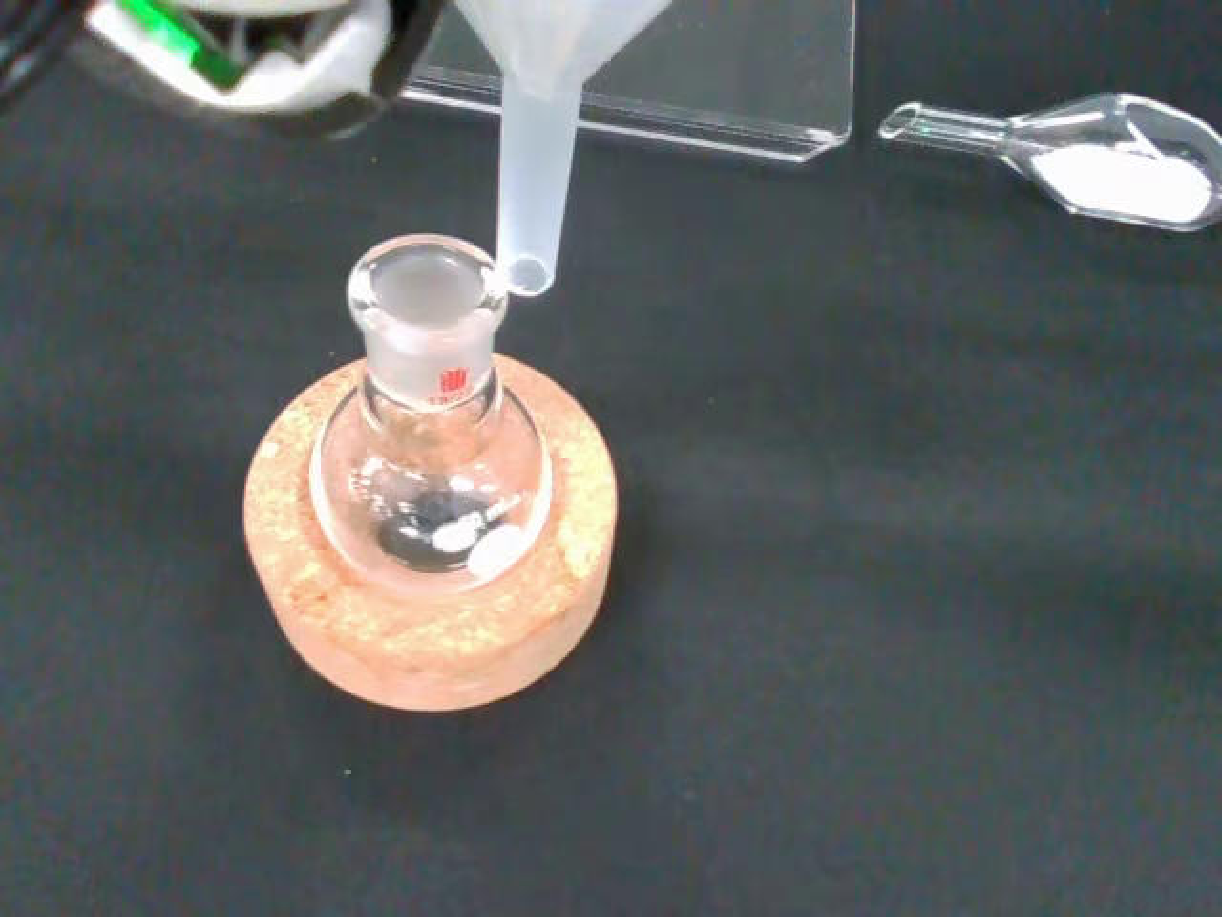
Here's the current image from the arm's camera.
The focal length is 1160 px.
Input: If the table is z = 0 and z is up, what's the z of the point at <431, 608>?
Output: 1.2 inches
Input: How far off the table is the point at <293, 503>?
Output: 1.2 inches
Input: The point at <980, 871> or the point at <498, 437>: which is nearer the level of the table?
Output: the point at <980, 871>
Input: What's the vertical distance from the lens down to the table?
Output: 9.7 inches
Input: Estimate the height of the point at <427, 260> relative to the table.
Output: 3.5 inches
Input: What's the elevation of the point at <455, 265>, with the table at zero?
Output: 3.6 inches
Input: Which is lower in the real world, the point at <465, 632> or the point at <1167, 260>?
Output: the point at <1167, 260>
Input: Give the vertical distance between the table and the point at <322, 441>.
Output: 1.5 inches
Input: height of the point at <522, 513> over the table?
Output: 1.4 inches
